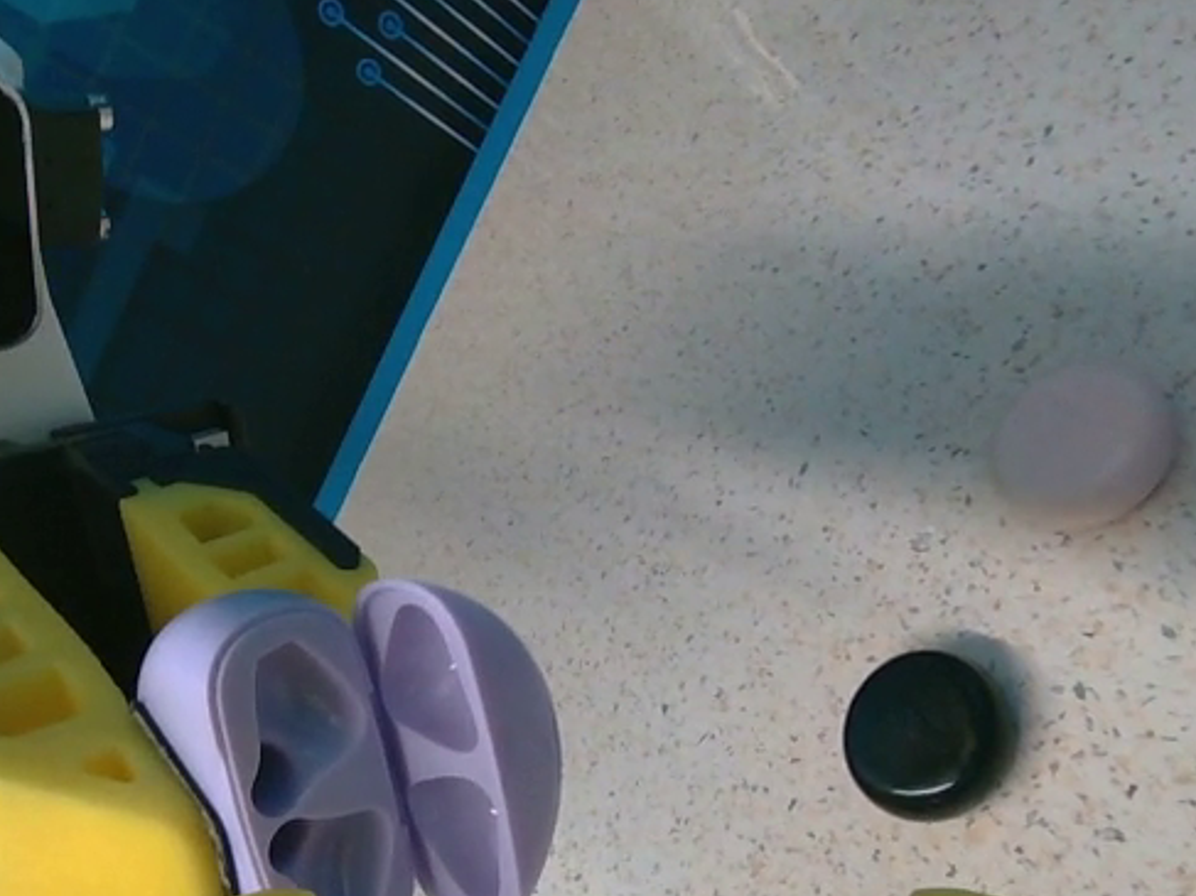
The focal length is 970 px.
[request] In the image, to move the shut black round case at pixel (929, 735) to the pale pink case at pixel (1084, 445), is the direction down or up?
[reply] up
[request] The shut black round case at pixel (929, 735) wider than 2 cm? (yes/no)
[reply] yes
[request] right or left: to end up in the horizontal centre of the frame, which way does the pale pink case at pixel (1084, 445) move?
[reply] left
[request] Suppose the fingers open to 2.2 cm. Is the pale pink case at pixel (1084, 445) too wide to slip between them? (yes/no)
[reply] yes
